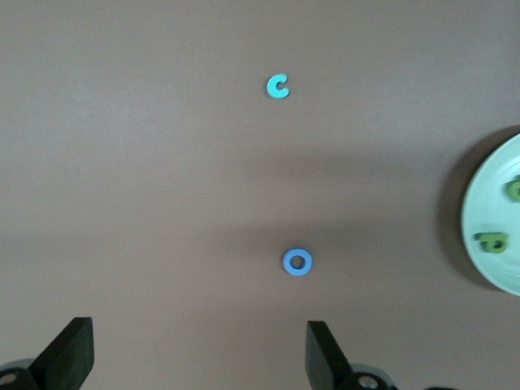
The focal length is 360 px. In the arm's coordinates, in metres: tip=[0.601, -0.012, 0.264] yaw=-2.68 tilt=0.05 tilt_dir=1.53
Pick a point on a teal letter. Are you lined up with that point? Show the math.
Teal letter: pixel (274, 84)
Where the gripper would land: (219, 224)
Offset right in the image ≈ 0.062 m
Offset up in the image ≈ 0.156 m
Image right, in the arm's axes = (cos(yaw), sin(yaw)) = (cos(-2.68), sin(-2.68)) = (-0.895, -0.445)
Image up, in the arm's axes = (-sin(yaw), cos(yaw)) = (0.445, -0.895)
Move = offset right × image right + offset up × image up = 0.062 × (-0.895, -0.445) + 0.156 × (0.445, -0.895) = (0.014, -0.167) m
Goal = tip + move = (0.601, -0.012) + (0.014, -0.167) = (0.615, -0.179) m
Length of the move = √(0.014² + (-0.167)²) = 0.168 m
Lined up (within 0.02 m)? 0.168 ≥ 0.02, so no
